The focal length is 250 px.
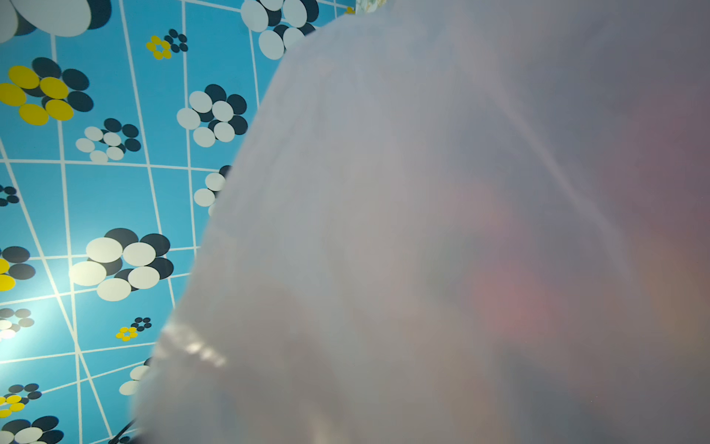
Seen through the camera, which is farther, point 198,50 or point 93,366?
point 93,366

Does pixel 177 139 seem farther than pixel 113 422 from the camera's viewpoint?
No

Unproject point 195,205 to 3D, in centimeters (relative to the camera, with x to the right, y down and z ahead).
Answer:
(-36.4, -2.1, 50.0)

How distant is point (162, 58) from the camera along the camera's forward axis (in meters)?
0.42

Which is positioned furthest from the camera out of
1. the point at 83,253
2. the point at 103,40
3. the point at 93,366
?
the point at 93,366

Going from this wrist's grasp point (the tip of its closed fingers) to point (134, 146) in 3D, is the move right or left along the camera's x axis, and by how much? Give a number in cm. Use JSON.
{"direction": "left", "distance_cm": 41.9}

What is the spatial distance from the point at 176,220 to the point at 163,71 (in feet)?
0.82

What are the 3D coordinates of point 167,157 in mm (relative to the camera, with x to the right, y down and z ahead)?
(-385, -102, 457)

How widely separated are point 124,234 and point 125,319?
0.17 metres

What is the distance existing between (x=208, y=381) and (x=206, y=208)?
537 millimetres

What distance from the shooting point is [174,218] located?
19.26 inches

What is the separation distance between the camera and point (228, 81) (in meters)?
0.47

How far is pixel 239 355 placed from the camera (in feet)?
0.27

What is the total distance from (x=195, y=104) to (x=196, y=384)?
45.6 centimetres

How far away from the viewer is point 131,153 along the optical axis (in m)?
0.43

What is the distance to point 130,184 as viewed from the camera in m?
0.44

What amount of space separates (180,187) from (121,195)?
0.284ft

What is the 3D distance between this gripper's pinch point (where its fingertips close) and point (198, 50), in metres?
0.57

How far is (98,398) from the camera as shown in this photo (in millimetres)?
515

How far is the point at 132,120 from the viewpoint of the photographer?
0.42 meters

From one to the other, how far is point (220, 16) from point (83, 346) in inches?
25.04

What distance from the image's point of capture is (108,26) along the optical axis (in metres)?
0.38

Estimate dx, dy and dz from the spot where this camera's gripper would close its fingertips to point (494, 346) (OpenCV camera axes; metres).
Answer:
(0.077, 0.028, 0.064)

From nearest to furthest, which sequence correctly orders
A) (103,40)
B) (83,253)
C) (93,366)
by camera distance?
(103,40), (83,253), (93,366)

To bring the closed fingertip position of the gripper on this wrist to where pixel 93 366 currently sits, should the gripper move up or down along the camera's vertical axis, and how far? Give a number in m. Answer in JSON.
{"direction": "down", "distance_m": 0.230}

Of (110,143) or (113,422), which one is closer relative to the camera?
(110,143)

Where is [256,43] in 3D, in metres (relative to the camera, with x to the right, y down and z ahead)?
(-0.228, -0.312, 0.475)
